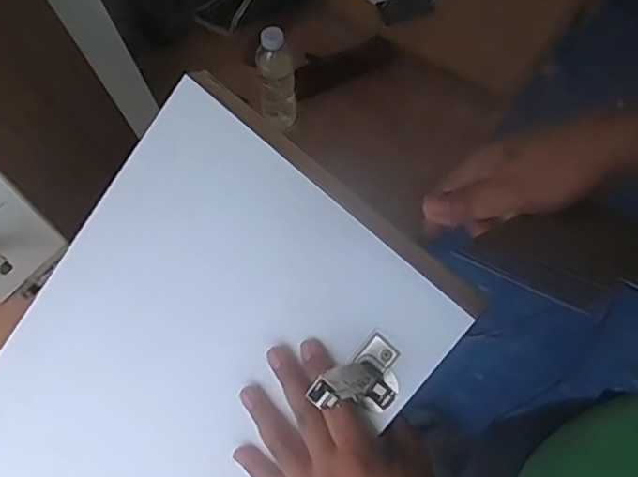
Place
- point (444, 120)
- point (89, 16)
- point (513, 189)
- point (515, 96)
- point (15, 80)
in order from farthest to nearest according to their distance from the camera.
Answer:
point (515, 96)
point (444, 120)
point (89, 16)
point (15, 80)
point (513, 189)

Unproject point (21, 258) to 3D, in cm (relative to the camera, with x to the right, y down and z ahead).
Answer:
(-39.7, 2.5, 79.0)

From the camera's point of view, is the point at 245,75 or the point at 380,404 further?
the point at 245,75

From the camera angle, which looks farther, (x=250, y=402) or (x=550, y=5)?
(x=550, y=5)

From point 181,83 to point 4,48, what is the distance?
214 mm

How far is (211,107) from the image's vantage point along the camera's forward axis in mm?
504

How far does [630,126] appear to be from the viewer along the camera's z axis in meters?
0.356

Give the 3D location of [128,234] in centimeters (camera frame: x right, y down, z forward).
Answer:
(-20.6, -0.5, 63.9)

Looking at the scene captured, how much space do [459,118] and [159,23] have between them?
1.726 ft

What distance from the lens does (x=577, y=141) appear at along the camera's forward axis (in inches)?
14.40

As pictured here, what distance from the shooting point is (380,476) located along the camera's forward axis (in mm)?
419

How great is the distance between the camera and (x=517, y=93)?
3.710 ft

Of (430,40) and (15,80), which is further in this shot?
(430,40)

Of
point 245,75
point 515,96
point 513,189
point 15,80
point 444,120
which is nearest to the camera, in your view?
point 513,189

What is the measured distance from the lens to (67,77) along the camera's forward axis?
63.8 cm

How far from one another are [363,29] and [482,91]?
0.894 feet

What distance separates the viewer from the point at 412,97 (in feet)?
3.095

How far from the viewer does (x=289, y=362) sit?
44.9 cm

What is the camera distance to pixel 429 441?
1317 millimetres

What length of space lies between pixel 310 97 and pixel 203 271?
1.383 ft

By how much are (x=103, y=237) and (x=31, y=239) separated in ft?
0.687

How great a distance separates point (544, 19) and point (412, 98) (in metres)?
0.389

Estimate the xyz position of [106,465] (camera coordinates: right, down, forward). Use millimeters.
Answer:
(-241, 255, 691)
